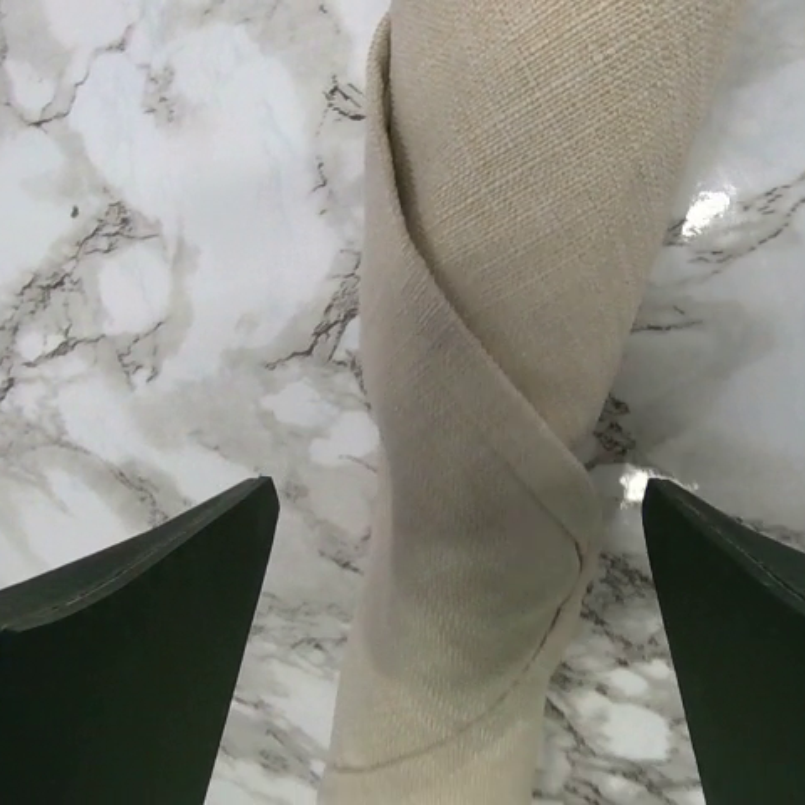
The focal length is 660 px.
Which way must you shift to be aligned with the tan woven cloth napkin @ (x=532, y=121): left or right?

Right

